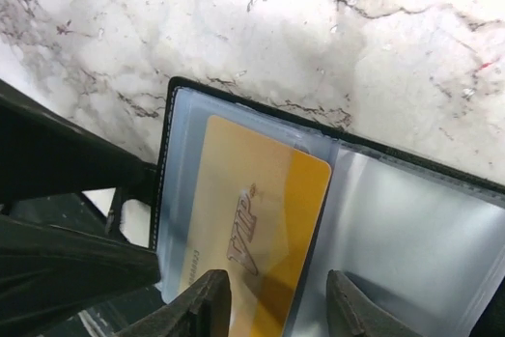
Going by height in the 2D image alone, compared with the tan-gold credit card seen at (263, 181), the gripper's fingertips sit lower.
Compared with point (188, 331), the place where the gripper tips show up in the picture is higher.
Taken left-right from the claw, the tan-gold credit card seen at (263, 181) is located 6 millimeters left.
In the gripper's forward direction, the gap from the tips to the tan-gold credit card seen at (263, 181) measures 32 millimeters.
